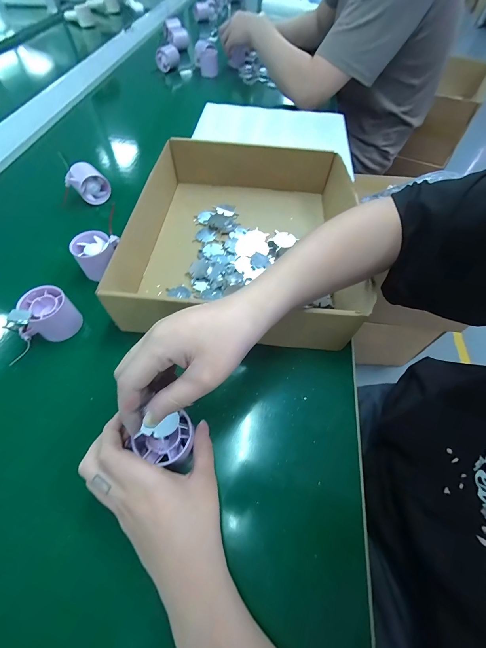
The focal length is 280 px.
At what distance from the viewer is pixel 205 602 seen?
0.628ft

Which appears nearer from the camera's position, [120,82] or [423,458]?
[423,458]

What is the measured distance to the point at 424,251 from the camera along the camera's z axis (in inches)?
10.16

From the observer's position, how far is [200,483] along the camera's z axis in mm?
240

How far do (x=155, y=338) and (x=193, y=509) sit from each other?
0.144 m

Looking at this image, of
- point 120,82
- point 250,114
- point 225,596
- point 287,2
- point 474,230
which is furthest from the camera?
point 120,82

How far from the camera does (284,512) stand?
262 millimetres

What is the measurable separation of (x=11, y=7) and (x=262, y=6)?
1204 mm

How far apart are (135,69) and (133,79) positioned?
0.214ft

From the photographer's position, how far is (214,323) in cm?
20.5

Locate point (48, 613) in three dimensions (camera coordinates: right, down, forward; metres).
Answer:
(-0.294, 0.436, 0.417)

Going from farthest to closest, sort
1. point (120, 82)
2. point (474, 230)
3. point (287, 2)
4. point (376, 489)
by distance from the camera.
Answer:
point (120, 82), point (287, 2), point (376, 489), point (474, 230)

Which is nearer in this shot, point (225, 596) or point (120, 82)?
point (225, 596)

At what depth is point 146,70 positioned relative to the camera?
1.475 meters

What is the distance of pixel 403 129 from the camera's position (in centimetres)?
83.4

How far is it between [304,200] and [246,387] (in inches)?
15.11

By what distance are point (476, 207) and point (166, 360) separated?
27.6 centimetres

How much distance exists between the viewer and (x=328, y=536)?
0.849 feet

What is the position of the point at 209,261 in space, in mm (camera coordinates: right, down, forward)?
(-49, -93, 412)

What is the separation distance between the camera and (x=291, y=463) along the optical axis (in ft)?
0.944

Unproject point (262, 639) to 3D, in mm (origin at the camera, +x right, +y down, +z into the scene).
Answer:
(14, 230, 201)

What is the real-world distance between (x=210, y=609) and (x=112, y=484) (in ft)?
0.363

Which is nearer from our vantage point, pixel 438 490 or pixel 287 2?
pixel 438 490
